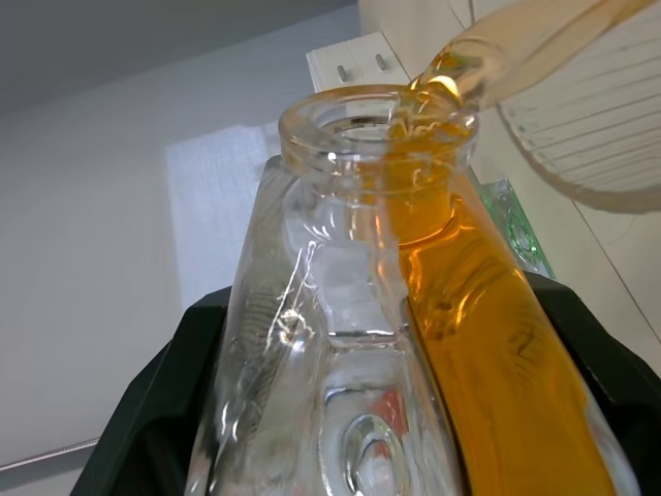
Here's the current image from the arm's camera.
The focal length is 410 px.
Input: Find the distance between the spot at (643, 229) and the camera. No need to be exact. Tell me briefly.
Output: Close to 0.18 m.
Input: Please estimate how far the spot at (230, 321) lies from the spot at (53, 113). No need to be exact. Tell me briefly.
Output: Straight line: 0.93 m.
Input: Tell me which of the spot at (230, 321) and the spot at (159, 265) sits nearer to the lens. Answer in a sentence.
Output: The nearer one is the spot at (230, 321).
